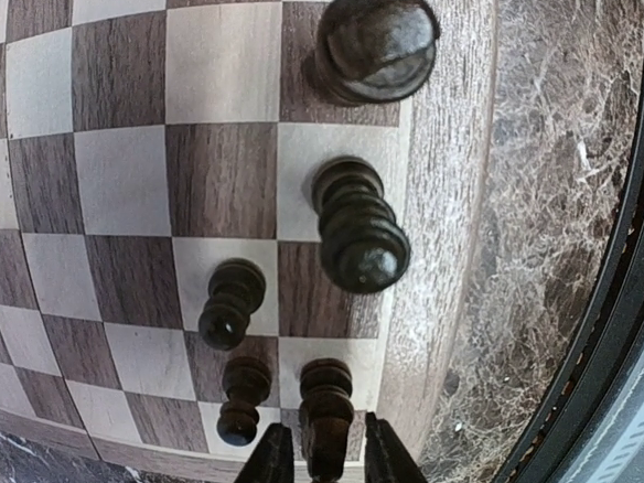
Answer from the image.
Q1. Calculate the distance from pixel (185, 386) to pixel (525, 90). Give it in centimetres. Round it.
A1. 15

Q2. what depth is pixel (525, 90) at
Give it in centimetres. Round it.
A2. 11

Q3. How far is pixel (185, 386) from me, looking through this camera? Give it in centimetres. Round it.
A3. 12

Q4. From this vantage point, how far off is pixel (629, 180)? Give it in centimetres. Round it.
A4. 12

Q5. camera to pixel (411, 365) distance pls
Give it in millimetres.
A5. 115

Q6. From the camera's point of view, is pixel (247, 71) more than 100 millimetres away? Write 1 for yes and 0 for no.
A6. 0

